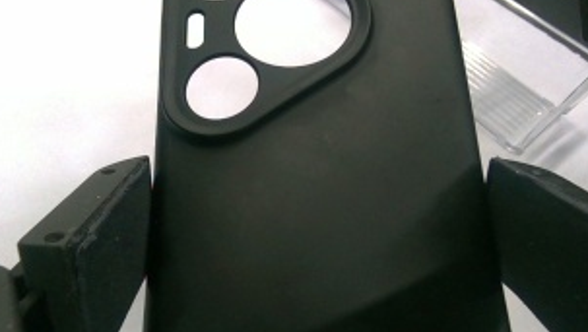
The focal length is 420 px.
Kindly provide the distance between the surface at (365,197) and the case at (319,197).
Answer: approximately 0.4 in
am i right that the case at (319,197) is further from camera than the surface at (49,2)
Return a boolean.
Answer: false
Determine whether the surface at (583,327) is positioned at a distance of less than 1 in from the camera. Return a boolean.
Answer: false
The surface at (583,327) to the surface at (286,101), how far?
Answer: approximately 2.7 in
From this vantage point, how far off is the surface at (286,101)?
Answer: approximately 3.7 in
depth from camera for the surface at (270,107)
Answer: approximately 3.7 in
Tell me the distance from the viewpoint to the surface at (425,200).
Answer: approximately 3.4 in
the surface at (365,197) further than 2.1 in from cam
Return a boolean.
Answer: true
